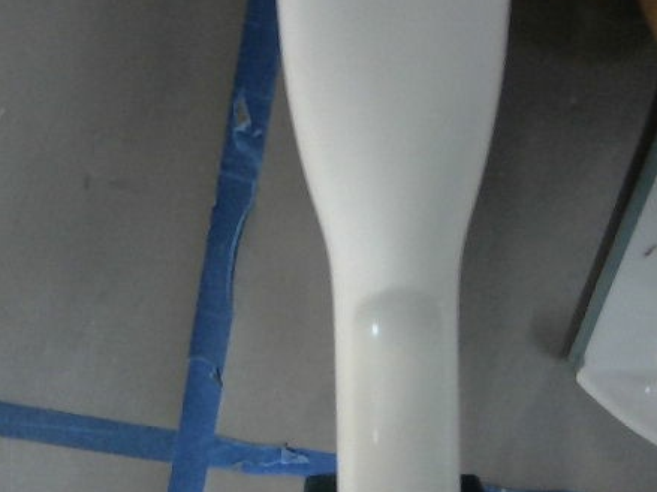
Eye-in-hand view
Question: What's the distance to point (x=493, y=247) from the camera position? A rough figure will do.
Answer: Around 19 centimeters.

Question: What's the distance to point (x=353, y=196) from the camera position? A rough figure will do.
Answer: Around 12 centimeters.

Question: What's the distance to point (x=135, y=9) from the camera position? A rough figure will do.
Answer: Around 17 centimeters.

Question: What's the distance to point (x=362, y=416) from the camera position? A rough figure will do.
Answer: Around 13 centimeters.

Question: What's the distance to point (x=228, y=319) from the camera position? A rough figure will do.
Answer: Around 19 centimeters.

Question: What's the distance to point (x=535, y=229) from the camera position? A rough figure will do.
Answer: Around 19 centimeters.

